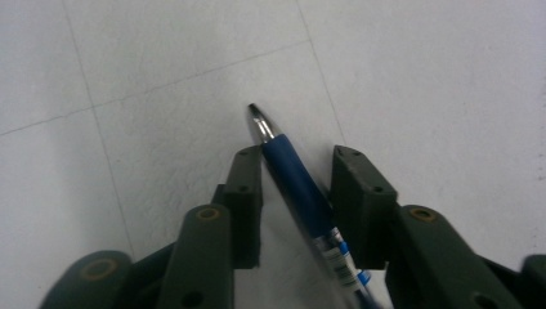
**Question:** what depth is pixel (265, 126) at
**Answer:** Estimated at 11.1 centimetres.

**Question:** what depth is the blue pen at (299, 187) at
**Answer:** Estimated at 8.9 centimetres.

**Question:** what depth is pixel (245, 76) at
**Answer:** Estimated at 11.4 centimetres.

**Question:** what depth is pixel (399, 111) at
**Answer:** Estimated at 11.4 centimetres.

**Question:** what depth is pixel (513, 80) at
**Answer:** Estimated at 11.4 centimetres.

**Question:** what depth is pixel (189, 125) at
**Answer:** Estimated at 11.3 centimetres.

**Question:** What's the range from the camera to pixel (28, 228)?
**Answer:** 11.1 centimetres.

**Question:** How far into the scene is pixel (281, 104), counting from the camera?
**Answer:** Roughly 11.4 centimetres.

